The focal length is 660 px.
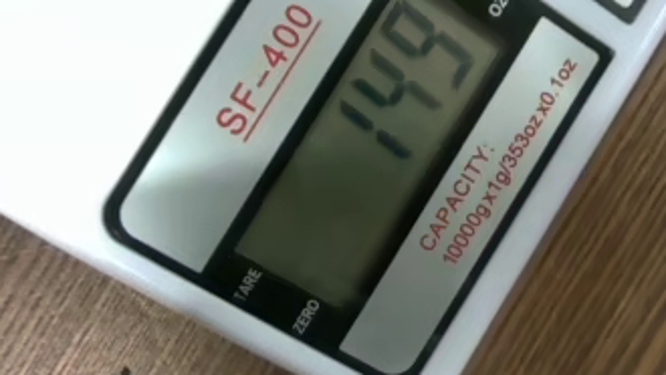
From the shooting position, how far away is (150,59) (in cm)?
10.4

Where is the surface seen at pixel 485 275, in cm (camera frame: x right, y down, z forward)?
(2.5, 1.5, 10.7)

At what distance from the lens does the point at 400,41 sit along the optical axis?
0.340ft

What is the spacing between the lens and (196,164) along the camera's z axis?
105mm

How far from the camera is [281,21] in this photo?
103 mm

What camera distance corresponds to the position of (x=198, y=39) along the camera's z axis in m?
0.104

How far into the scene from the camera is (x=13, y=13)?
0.343 feet

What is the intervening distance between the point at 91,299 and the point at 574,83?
0.095 m

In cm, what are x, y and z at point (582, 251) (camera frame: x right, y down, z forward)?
(4.8, 1.2, 12.1)

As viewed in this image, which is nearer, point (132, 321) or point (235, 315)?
point (235, 315)

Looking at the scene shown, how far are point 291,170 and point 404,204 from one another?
0.73 inches

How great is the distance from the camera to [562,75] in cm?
10.4

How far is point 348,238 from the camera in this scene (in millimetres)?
106

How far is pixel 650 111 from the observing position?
0.391 ft

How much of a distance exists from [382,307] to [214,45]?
0.048m

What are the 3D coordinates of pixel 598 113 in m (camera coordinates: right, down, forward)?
(0.044, -0.012, 0.104)

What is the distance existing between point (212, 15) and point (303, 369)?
0.186 feet

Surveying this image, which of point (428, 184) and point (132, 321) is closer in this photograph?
point (428, 184)

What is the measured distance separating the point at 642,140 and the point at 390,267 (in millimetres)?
57

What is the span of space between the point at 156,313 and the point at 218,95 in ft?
0.155
